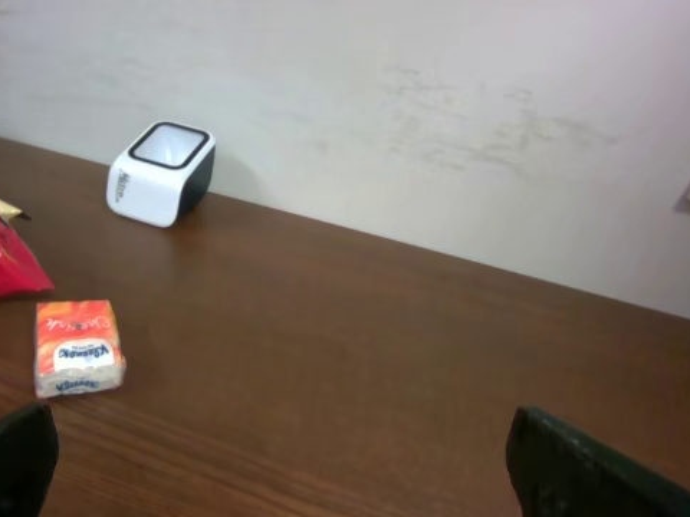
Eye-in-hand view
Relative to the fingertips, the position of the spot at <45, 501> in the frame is lower.
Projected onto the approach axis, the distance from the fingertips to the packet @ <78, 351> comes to 18 cm.
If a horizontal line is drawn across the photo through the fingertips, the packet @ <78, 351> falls above it.
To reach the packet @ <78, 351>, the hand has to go left.
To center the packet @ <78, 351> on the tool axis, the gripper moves 13 cm to the left and 11 cm down.
